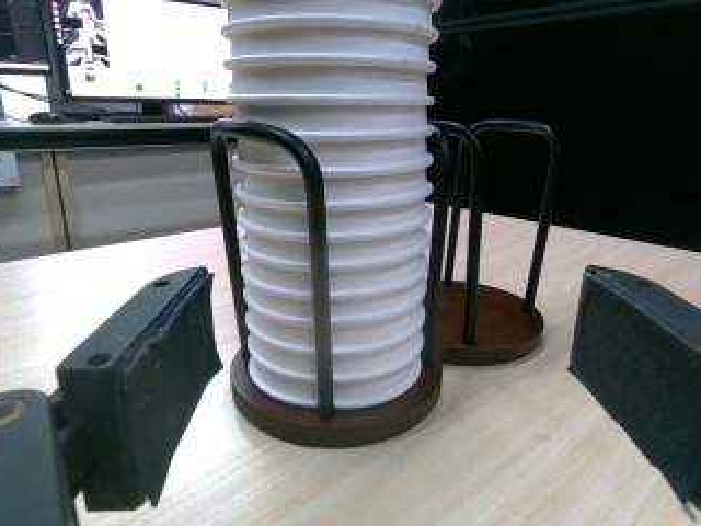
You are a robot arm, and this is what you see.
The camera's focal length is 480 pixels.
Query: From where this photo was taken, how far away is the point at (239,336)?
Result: Roughly 9.4 inches.
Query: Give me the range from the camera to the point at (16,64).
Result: Roughly 57.3 inches.
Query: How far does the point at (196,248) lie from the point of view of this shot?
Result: Roughly 19.2 inches.
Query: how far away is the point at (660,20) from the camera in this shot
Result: Roughly 34.5 inches.
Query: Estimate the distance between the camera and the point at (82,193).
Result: Roughly 53.6 inches.
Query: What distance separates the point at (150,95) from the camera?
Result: Roughly 65.9 inches.
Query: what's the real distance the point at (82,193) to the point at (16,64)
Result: Roughly 19.7 inches.
